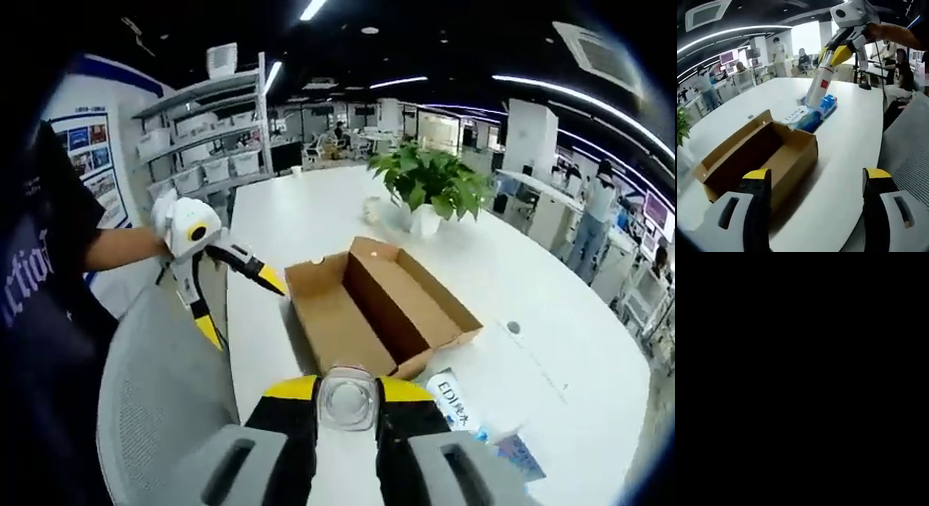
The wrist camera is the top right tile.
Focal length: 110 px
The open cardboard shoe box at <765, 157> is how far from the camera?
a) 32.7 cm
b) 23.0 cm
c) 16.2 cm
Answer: a)
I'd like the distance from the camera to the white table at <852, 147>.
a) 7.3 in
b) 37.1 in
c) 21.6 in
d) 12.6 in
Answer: d)
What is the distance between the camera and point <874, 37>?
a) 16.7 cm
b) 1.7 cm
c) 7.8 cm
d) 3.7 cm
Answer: a)
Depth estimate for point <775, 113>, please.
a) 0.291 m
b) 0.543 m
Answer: b)
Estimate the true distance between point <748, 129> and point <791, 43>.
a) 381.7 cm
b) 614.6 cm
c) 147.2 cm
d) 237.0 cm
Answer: b)
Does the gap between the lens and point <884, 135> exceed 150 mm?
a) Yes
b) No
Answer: a)
